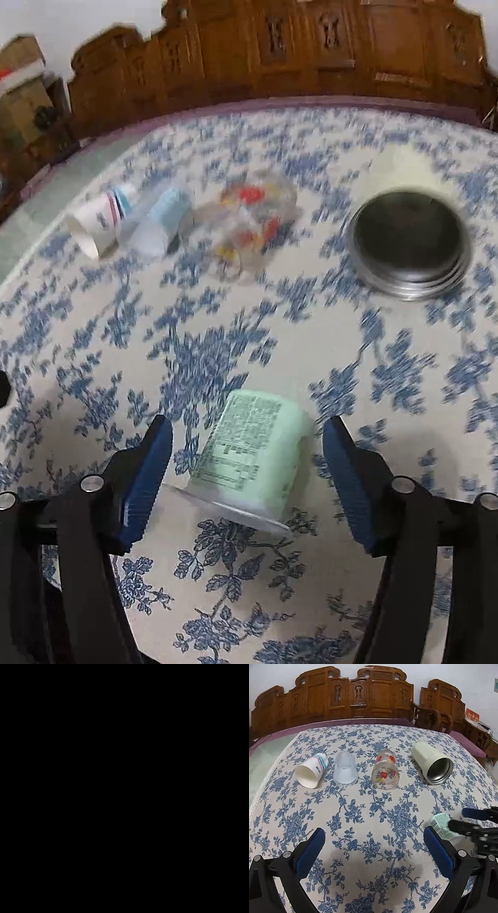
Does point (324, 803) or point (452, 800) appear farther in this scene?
point (452, 800)

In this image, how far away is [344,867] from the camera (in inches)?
6.79

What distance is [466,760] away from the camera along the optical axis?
0.47 meters

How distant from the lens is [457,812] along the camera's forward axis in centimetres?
26.0

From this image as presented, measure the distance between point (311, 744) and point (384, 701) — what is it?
102.8 centimetres

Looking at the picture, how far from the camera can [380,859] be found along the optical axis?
0.610 feet

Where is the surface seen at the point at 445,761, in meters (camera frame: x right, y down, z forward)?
(0.206, -0.079, 0.301)

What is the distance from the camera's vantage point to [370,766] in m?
0.36

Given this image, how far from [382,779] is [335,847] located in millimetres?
199

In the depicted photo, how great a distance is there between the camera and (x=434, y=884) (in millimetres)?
148

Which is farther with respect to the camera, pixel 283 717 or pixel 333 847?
pixel 283 717

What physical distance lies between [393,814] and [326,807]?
0.15 metres

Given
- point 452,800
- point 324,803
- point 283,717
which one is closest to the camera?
point 324,803

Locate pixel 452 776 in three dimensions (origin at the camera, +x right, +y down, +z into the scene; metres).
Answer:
(0.275, -0.045, 0.362)

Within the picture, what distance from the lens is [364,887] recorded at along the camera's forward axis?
0.15 meters

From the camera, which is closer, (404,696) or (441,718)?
(441,718)

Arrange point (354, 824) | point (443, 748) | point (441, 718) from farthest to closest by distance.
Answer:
1. point (441, 718)
2. point (443, 748)
3. point (354, 824)

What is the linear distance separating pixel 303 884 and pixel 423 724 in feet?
3.95

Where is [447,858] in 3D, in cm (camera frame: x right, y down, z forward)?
(5.1, 4.8, 6.4)

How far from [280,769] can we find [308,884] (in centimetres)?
37.5

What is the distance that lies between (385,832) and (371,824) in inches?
1.25

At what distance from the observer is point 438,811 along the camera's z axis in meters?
0.26

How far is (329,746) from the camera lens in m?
0.45
